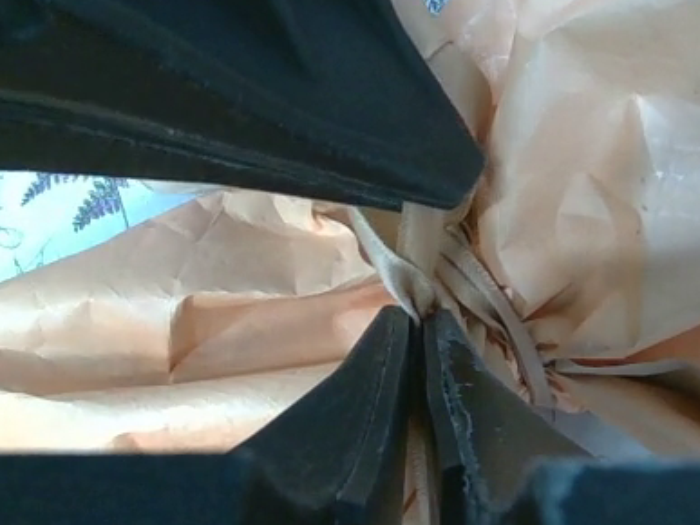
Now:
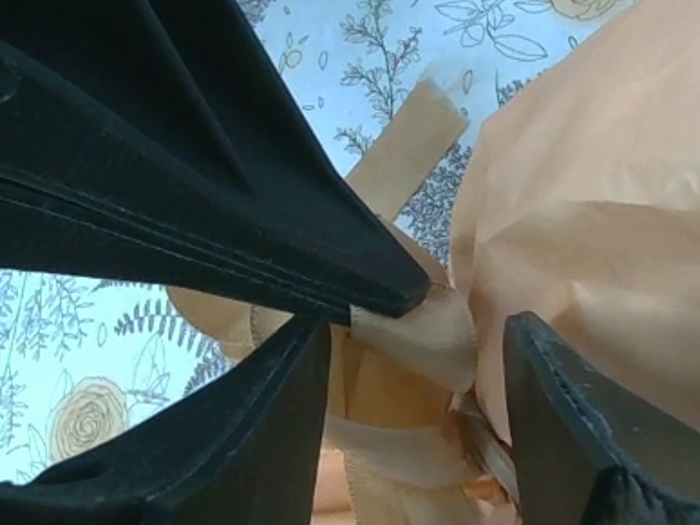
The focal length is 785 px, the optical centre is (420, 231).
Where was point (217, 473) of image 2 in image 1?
on the gripper
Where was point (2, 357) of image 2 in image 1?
out of view
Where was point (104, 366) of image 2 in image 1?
out of view
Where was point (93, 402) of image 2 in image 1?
out of view
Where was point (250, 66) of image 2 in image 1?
moved
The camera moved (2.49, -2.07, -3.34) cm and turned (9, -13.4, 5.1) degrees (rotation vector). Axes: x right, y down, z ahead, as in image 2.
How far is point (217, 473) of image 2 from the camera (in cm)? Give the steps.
Match in image 1: it moves with the camera, so can't triangulate
Depth by eye ≈ 7.2 cm
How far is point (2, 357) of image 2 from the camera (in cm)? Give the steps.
Match in image 1: out of view, so can't triangulate
Depth by eye ≈ 31.8 cm
